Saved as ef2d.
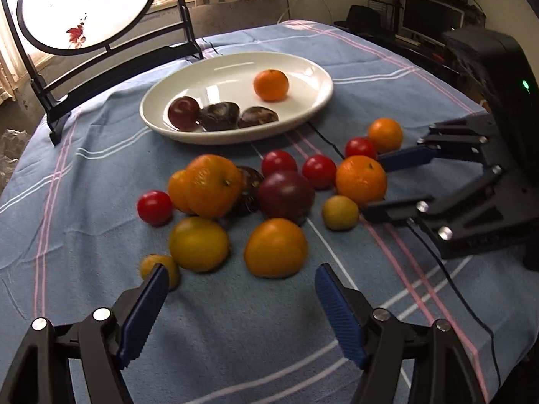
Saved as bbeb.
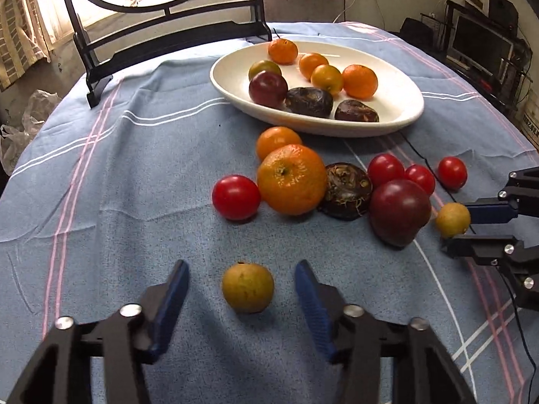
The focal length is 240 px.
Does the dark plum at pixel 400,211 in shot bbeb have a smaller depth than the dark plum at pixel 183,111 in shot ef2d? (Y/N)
Y
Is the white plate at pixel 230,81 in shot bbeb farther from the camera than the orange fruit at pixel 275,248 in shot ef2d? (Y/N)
Y
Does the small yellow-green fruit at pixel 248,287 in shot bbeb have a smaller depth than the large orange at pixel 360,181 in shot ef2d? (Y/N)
Y
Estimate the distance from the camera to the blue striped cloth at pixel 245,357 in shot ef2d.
0.121 m
